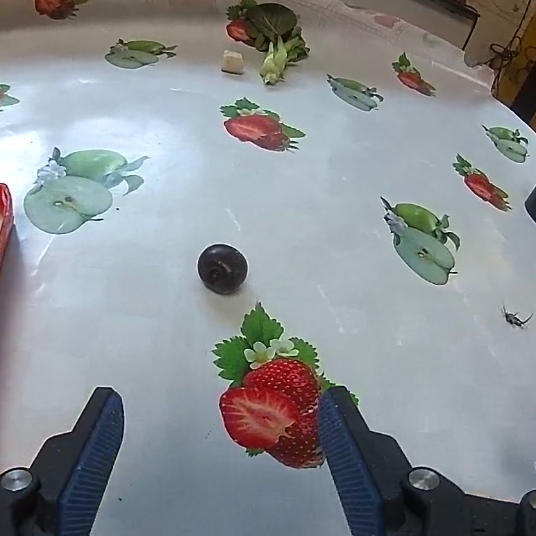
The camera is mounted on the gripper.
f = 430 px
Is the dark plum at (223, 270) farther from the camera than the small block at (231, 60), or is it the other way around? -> Farther: the small block
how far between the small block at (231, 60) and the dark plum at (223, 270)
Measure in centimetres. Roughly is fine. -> It comes to 31 centimetres.
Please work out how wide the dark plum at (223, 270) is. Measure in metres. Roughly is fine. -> The dark plum at (223, 270): about 0.03 metres.
